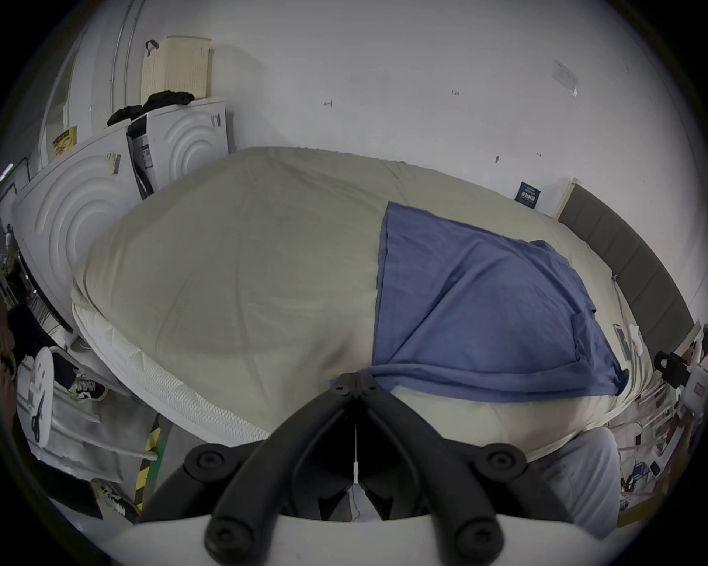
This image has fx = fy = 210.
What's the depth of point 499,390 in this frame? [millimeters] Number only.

197

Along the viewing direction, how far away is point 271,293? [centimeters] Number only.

26.6

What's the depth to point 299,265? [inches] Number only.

12.1

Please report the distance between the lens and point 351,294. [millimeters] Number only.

280

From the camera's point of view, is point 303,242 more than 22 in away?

No

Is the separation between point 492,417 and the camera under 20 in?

Yes

